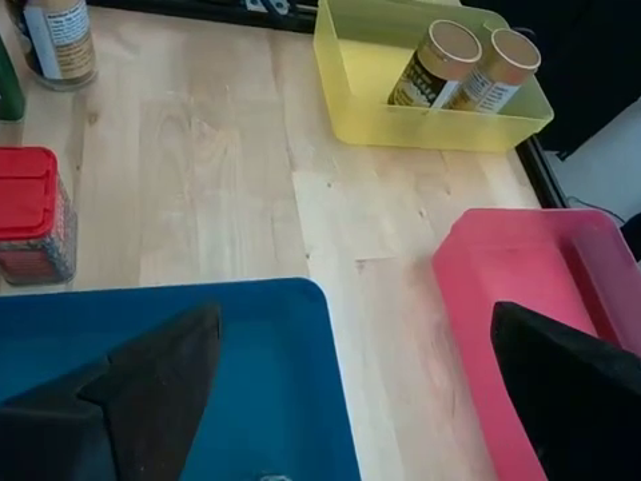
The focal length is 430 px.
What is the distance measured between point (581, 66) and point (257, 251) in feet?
5.102

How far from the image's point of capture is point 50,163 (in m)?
0.277

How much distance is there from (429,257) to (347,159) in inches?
5.21

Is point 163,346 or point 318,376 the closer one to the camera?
point 163,346

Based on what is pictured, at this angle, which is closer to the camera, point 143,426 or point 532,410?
point 143,426

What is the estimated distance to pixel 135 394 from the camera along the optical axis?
0.064 meters

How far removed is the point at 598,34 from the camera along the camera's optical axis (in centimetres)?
135.0

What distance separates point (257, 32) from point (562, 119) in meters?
1.606

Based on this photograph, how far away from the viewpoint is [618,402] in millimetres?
68

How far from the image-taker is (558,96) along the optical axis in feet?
5.249

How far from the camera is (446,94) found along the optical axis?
0.446 meters

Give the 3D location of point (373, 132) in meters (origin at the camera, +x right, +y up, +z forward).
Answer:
(0.056, 0.114, 0.461)

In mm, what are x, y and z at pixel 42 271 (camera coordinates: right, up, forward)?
(-194, -22, 299)

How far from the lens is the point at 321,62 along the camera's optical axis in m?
0.497

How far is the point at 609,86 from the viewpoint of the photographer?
156.6 centimetres

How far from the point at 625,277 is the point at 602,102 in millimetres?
1550

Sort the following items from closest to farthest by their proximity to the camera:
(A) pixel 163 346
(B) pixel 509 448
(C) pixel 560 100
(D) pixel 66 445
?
(D) pixel 66 445 < (A) pixel 163 346 < (B) pixel 509 448 < (C) pixel 560 100

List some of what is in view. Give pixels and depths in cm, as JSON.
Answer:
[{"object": "blue tray", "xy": [54, 337], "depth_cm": 29.9}]
